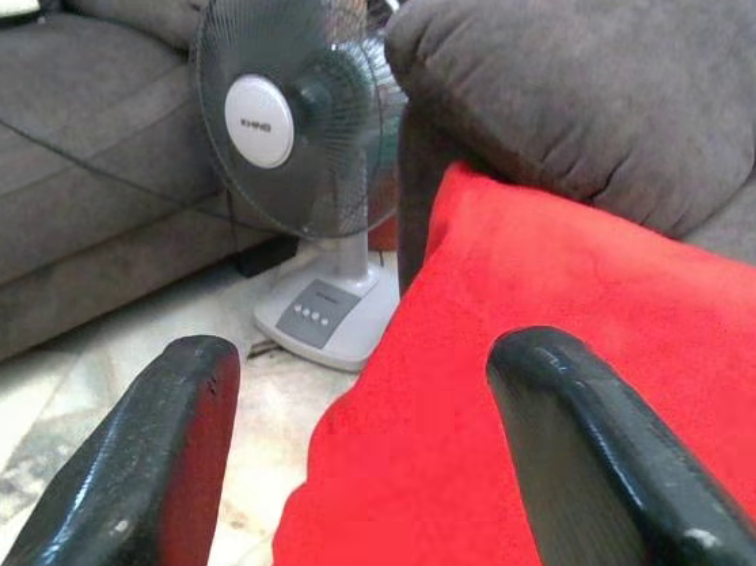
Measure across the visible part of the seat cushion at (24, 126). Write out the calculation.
Real size ≈ 33.4 cm
Edge pixels: (2, 30), (55, 260)
Size in pixels = √((55 − 2)² + (260 − 30)²) = 236 px
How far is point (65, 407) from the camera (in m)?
0.842
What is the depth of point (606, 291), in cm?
32.6
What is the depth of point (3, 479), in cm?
75.4
